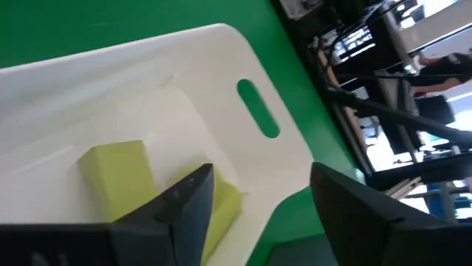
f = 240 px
What lateral offset do the fingertips have to make up to be aligned with the yellow-green block @ (113, 166)? -> 78 mm left
What's the along-axis gap between the gripper tips and the yellow-green block @ (113, 166)? -> 20 mm
